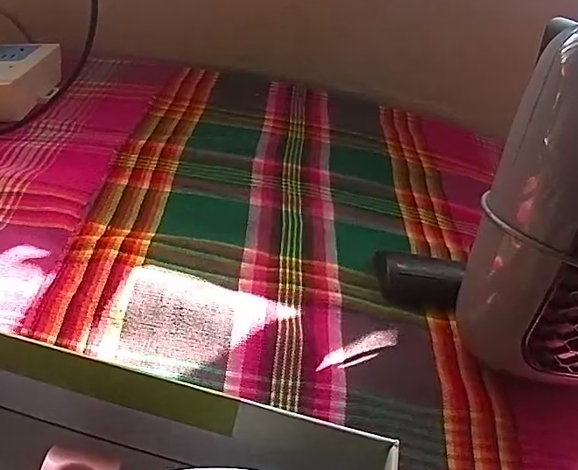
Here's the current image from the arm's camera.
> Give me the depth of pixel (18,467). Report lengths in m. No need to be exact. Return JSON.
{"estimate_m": 0.12}
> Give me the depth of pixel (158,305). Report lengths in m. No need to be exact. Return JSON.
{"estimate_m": 0.18}
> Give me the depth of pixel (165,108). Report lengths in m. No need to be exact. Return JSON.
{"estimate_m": 0.31}
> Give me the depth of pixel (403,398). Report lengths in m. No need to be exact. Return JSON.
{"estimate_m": 0.17}
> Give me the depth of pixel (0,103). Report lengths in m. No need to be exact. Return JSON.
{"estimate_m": 0.27}
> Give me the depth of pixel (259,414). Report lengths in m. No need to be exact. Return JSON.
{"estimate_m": 0.12}
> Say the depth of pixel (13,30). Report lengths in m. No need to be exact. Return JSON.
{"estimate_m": 0.35}
